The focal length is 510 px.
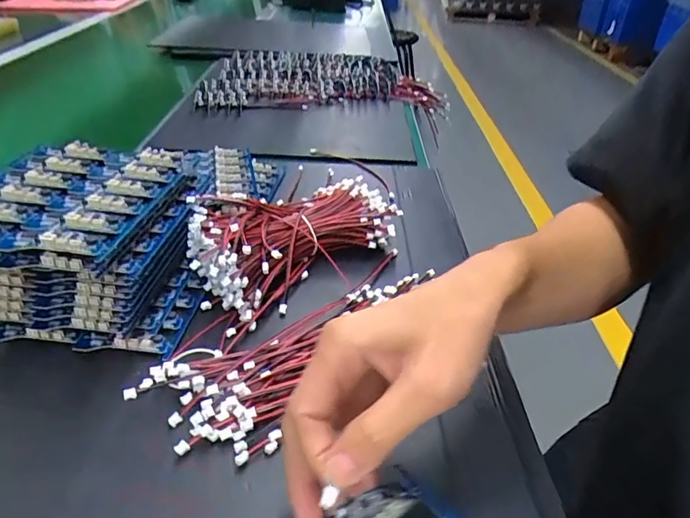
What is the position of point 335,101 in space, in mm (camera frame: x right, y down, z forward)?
(-15, -268, 864)

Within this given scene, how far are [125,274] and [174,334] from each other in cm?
6.5

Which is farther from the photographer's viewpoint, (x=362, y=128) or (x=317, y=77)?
(x=317, y=77)

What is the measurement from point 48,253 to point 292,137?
0.537 metres

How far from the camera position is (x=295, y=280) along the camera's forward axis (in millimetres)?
445

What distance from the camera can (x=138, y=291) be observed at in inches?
13.75

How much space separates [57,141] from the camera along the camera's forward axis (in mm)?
1299

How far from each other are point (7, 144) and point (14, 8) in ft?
2.564

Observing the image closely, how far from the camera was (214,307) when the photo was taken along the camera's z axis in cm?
41.3

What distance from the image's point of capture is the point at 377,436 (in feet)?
0.704

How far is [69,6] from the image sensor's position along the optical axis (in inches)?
60.17

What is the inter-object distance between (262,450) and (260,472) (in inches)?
0.48

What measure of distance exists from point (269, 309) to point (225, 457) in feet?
0.446

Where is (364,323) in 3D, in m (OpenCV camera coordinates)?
(0.009, 0.030, 0.240)

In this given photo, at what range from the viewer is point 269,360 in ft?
1.136

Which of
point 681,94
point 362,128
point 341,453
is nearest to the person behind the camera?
point 341,453

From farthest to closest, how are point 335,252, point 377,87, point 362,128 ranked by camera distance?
1. point 377,87
2. point 362,128
3. point 335,252

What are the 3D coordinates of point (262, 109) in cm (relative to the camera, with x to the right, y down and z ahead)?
(-13.4, -24.0, 82.0)

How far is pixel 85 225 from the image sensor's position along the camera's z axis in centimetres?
33.6

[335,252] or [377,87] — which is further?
[377,87]

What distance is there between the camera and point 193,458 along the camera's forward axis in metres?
0.300

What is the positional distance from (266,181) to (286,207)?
0.126 meters

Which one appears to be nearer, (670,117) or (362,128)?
(670,117)
